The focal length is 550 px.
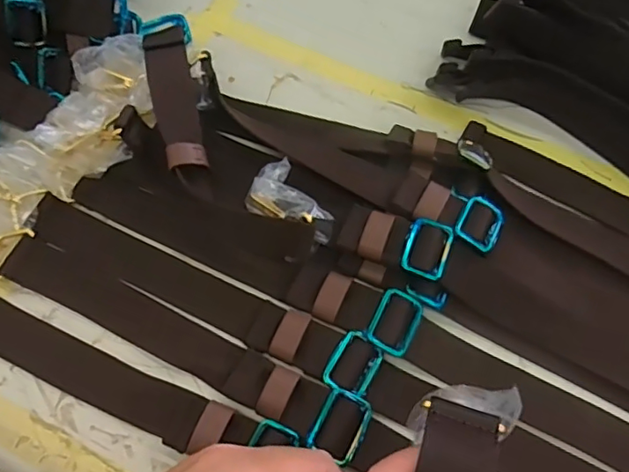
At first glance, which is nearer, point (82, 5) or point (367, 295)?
point (367, 295)

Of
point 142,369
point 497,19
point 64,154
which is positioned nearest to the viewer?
point 142,369

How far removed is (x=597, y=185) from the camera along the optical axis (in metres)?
0.458

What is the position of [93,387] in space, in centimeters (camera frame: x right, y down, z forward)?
(-15.3, 10.5, 38.0)

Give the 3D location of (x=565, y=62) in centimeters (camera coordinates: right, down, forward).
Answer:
(21.7, -15.0, 47.6)

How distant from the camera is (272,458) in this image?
0.250 m

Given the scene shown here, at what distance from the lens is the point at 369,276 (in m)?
0.406

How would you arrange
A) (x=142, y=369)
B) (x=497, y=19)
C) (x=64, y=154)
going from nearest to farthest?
(x=142, y=369) → (x=64, y=154) → (x=497, y=19)

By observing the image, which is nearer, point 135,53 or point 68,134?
point 68,134

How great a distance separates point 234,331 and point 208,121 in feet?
0.567

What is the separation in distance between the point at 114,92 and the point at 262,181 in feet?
0.518

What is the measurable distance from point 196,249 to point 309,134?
0.449 ft

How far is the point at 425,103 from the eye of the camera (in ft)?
1.604

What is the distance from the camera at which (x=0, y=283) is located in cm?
40.7

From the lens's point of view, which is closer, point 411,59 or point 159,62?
point 159,62

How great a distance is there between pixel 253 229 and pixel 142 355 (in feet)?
0.396

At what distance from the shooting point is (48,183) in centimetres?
42.7

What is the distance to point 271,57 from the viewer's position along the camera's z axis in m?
0.511

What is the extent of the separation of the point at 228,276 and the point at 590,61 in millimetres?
355

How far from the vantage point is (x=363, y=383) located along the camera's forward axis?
1.220 ft

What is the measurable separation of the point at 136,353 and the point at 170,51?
0.246 meters

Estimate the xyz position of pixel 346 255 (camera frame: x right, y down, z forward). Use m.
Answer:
(0.024, 0.015, 0.411)

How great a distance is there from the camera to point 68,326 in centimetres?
39.8
